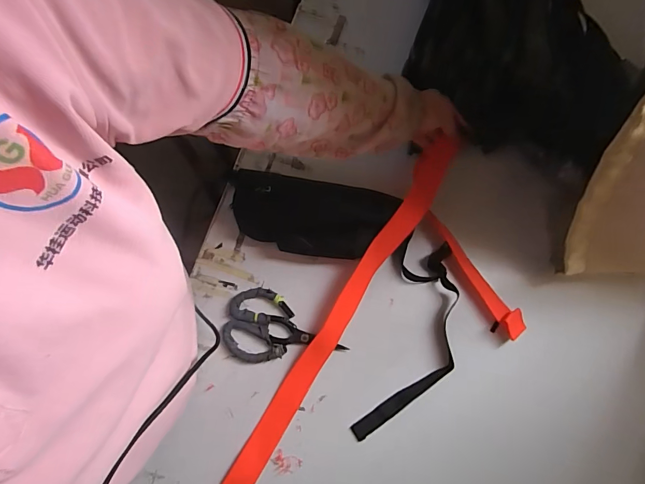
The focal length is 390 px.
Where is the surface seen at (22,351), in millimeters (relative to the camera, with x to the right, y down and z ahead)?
(-149, 54, 194)

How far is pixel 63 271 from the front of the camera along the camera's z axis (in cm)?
20.7

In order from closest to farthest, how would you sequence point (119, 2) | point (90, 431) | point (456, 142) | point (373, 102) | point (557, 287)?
1. point (119, 2)
2. point (90, 431)
3. point (373, 102)
4. point (456, 142)
5. point (557, 287)

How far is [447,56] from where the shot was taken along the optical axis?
584 millimetres

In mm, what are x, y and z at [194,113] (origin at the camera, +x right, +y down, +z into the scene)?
(-88, -89, 269)

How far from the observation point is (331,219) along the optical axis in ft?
1.828

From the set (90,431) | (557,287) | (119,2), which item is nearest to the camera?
(119,2)

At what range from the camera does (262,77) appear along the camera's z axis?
1.016 feet

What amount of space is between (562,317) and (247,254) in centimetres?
50.7

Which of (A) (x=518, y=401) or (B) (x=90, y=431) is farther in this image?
(A) (x=518, y=401)

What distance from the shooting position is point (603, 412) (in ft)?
1.924

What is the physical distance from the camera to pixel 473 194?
663 mm

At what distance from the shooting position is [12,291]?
0.185 m

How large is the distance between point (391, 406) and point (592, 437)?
0.986 feet

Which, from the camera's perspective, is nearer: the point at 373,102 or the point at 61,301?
the point at 61,301

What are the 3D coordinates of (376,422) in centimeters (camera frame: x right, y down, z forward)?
(7.8, 26.0, 56.7)

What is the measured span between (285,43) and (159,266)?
0.680ft

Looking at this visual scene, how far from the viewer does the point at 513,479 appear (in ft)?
1.887

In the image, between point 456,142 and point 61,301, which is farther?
point 456,142

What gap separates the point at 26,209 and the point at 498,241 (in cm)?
64.3

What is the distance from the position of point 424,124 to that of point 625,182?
0.236m

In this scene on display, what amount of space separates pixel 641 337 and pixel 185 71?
72.3 cm

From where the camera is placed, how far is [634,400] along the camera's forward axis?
0.586 metres
